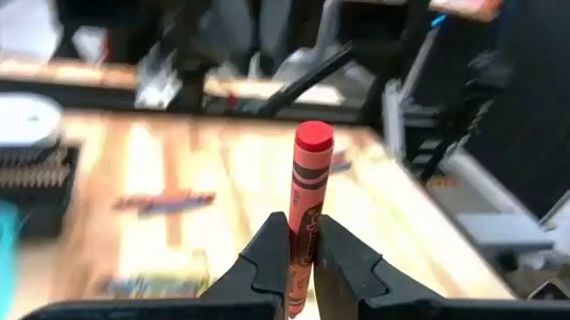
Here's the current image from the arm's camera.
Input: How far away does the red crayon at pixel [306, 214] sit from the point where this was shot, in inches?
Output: About 3.4 in
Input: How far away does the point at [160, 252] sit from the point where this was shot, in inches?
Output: About 13.8 in
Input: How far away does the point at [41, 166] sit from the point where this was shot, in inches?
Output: About 14.7 in
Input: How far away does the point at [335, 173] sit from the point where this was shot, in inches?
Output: About 21.9 in
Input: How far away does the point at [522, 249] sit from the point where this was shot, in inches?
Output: About 29.0 in
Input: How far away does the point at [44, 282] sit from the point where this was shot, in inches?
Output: About 11.5 in
